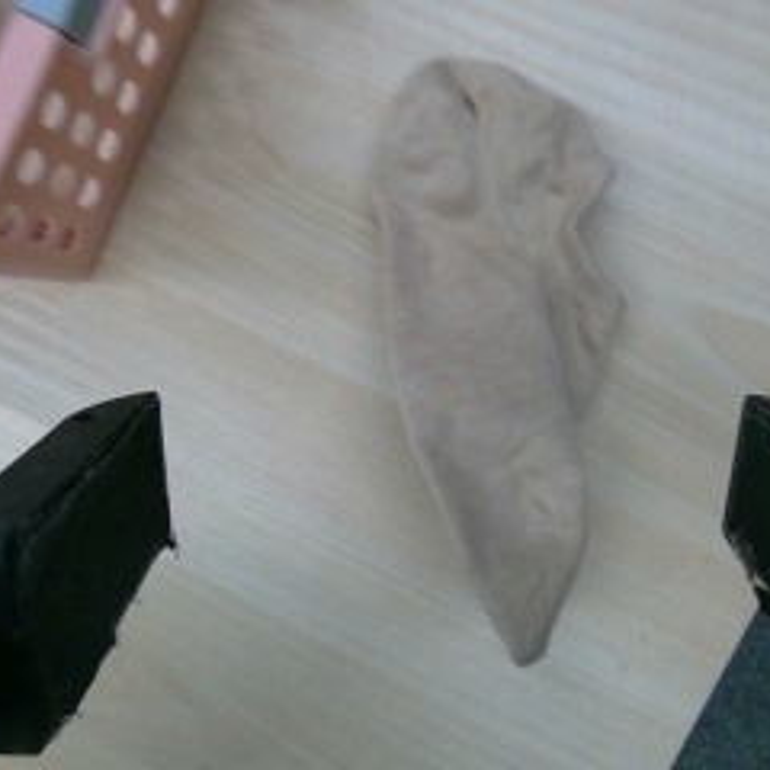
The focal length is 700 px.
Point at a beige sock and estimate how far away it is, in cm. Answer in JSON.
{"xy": [498, 341], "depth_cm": 21.4}
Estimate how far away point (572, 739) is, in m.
0.22
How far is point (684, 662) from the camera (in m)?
0.22
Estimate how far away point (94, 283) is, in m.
0.23
